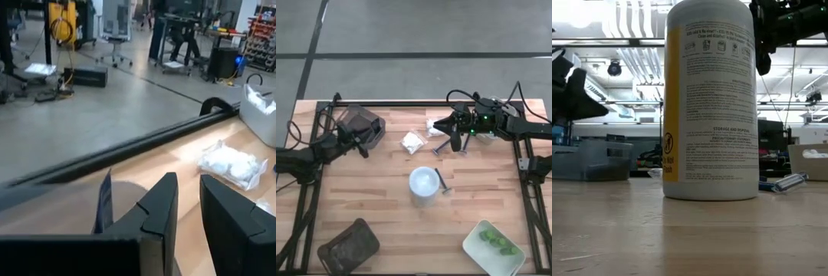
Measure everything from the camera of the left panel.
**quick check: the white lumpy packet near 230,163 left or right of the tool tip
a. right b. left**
a

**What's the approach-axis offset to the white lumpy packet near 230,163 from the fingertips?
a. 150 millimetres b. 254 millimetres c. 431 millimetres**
b

